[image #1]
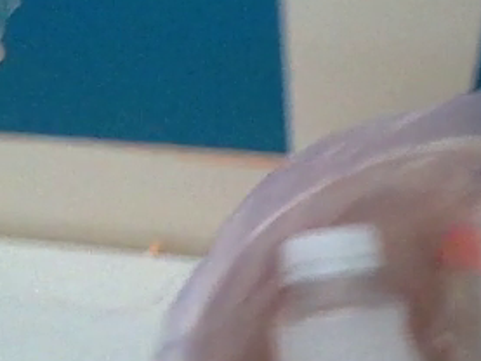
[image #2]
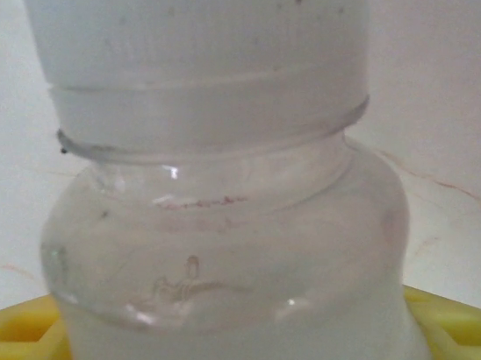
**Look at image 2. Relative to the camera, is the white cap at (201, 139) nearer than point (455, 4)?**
no

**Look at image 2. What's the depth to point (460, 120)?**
10.1 cm

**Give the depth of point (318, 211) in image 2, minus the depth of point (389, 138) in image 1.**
-15.9 cm

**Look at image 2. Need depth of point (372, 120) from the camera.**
10.5 cm

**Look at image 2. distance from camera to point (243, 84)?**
11.3 cm

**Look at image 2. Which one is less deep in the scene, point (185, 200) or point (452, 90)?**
point (452, 90)

